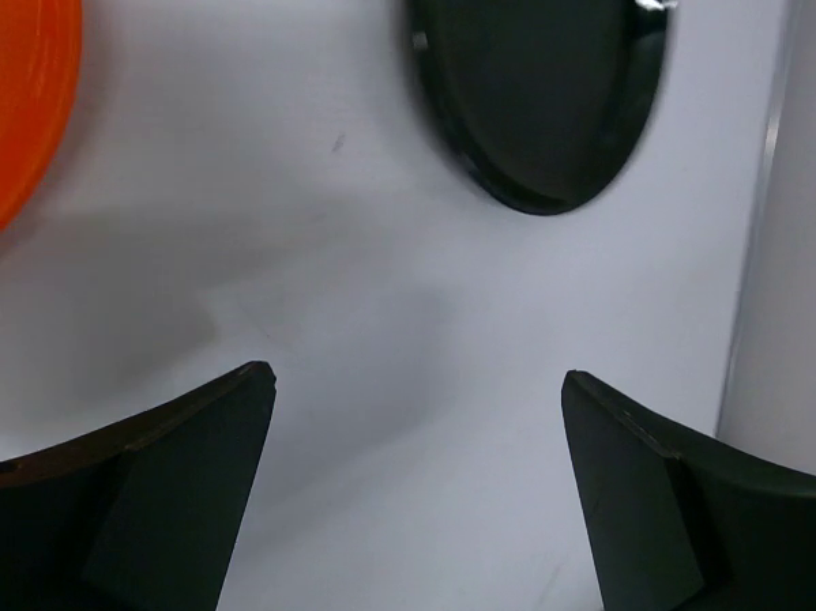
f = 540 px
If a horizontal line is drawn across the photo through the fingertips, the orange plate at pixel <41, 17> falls above it.
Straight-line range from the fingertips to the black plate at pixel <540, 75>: 14 centimetres.
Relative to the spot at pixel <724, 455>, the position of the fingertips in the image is higher.
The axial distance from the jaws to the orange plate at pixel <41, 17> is 3 centimetres.
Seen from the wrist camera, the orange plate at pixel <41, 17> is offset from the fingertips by 7 centimetres to the left.
